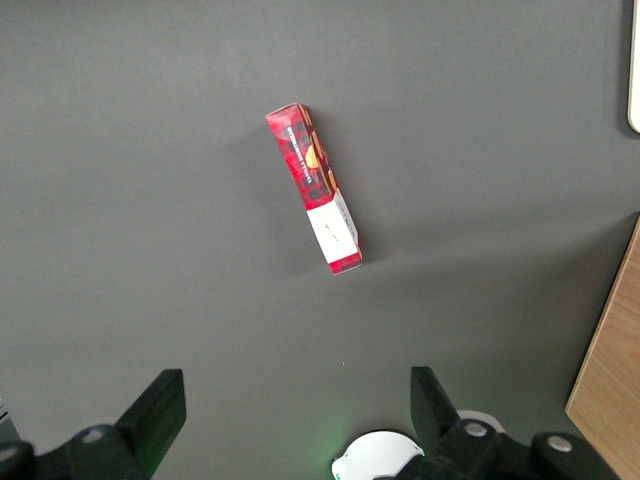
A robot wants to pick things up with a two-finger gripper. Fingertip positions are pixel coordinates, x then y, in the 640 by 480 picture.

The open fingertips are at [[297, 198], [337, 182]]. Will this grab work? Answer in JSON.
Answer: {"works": true}

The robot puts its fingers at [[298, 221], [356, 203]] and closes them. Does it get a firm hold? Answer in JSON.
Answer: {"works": true}

